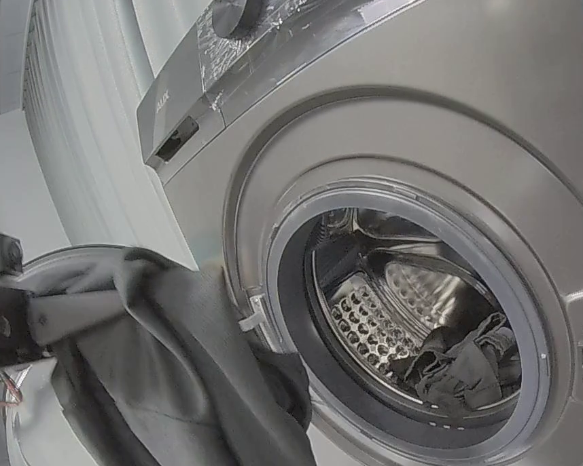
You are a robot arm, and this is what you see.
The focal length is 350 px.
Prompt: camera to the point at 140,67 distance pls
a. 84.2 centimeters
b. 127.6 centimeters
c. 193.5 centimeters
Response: b

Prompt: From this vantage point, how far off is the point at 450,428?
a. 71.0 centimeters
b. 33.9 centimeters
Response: b

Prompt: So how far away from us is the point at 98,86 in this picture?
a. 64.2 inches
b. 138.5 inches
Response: a

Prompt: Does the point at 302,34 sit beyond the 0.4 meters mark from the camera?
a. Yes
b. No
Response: b

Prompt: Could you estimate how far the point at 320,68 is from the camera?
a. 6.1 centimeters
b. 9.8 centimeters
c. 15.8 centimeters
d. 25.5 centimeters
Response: d

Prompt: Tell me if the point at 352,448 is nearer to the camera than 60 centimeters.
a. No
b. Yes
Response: b

